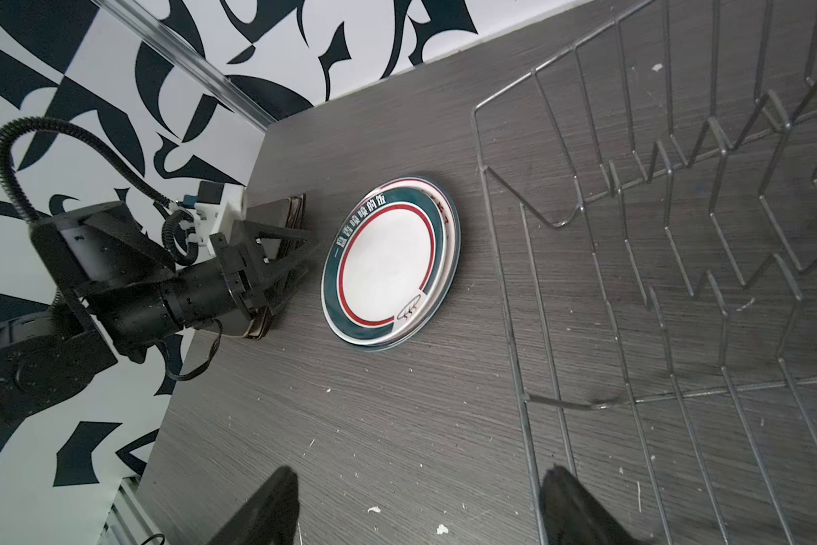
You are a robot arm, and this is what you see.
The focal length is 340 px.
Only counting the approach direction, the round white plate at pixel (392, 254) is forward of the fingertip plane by 319 millimeters.
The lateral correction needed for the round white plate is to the left.
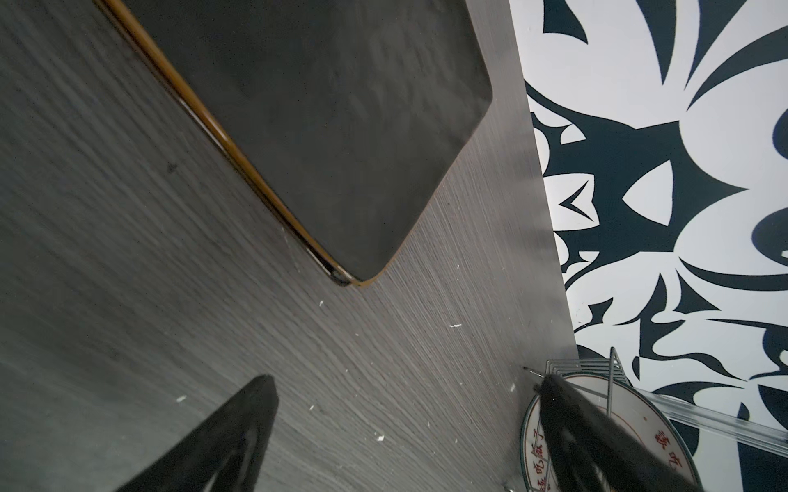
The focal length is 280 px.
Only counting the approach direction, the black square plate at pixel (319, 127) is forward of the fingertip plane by 66 millimeters.
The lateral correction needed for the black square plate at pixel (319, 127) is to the left.
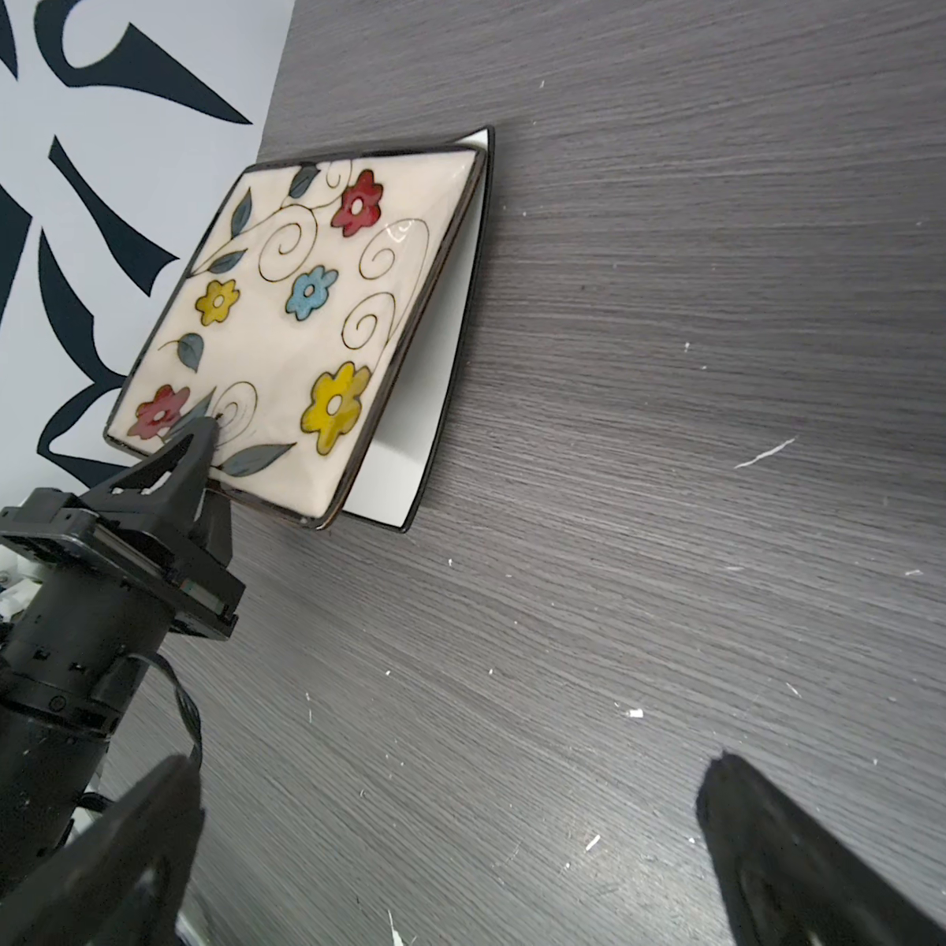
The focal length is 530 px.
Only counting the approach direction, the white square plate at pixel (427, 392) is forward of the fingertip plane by 229 millimeters.
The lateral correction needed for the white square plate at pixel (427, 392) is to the left.
